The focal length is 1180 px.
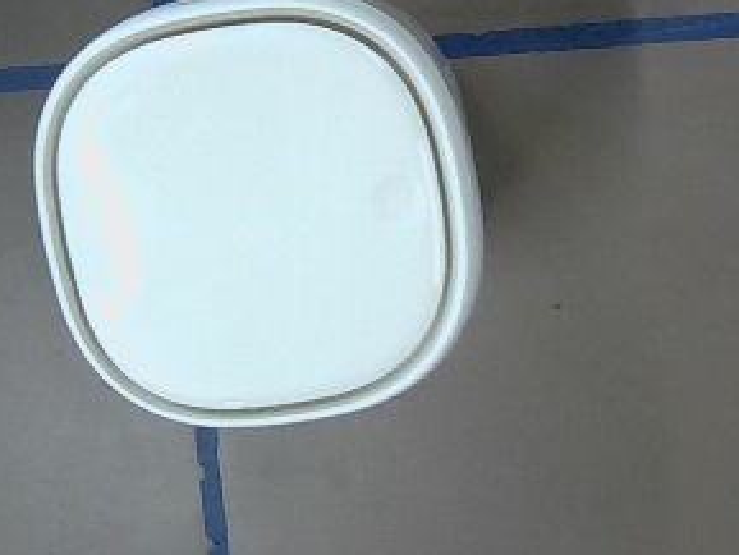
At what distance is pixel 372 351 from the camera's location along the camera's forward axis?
355 millimetres

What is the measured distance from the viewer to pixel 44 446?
52.7 cm

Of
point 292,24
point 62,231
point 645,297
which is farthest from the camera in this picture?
point 645,297

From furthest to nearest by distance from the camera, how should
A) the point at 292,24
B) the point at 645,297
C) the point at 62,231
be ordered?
the point at 645,297
the point at 62,231
the point at 292,24

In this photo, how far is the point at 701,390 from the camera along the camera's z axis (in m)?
0.488

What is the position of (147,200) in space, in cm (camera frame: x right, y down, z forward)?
(-6.6, -2.3, 34.8)

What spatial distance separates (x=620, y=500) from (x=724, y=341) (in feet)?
0.263

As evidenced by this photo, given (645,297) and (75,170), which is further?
(645,297)

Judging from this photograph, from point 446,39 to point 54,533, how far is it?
277mm

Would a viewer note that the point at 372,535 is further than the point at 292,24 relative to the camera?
Yes

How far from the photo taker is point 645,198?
469mm

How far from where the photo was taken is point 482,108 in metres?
0.466

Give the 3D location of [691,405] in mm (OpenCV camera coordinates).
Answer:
(131, 52, 490)

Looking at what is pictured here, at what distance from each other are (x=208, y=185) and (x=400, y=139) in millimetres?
58

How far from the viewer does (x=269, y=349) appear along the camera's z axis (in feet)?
1.174

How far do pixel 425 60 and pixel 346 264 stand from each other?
64mm

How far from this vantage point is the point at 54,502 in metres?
0.534

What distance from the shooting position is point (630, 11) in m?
0.450

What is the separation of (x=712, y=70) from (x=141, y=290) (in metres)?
0.238

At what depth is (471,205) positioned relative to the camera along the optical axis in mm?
348

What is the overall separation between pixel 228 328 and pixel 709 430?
230mm

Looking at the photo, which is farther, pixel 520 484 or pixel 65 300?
pixel 520 484

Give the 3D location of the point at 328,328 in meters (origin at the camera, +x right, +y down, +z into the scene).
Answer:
(-0.012, 0.015, 0.354)
